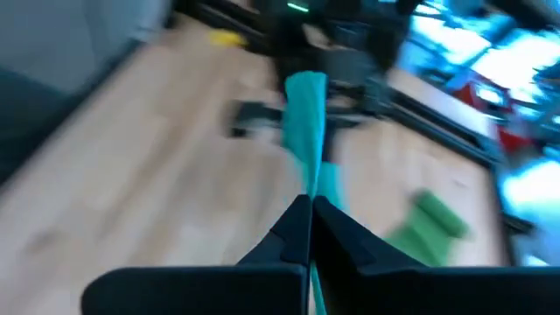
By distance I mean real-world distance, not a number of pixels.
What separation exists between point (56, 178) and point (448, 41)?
9.969ft

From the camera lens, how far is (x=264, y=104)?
27.8cm

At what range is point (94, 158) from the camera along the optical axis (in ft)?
1.10

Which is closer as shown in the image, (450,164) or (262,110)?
(262,110)

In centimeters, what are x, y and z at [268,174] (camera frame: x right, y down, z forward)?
(-2.5, 2.4, 41.6)

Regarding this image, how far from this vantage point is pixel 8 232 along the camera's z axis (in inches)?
10.85

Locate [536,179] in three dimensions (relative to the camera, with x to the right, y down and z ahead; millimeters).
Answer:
(1996, 170, 2228)

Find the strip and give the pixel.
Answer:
(308, 189)

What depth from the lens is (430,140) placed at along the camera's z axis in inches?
23.62

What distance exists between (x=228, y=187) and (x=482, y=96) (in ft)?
8.30

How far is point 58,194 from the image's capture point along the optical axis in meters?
0.30

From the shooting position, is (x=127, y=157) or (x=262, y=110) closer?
(x=262, y=110)

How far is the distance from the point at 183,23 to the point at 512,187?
2.447 ft

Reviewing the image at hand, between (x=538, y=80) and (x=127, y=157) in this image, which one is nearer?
(x=127, y=157)

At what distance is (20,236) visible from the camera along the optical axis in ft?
0.91

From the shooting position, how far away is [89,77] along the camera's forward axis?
1.253 feet

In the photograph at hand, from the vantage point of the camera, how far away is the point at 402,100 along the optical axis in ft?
1.98

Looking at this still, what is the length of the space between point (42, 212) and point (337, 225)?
346mm

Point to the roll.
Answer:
(305, 96)
